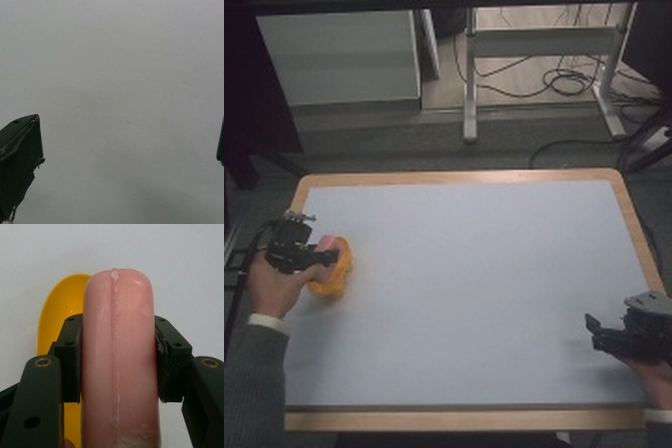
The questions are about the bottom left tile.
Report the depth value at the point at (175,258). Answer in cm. Approximately 23.4 cm
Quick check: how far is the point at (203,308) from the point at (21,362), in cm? Approximately 18.9 cm
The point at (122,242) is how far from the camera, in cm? Approximately 23.2 cm
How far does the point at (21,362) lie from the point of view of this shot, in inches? Approximately 6.9 in
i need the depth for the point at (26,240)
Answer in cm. Approximately 21.6 cm
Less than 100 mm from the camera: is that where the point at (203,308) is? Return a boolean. False
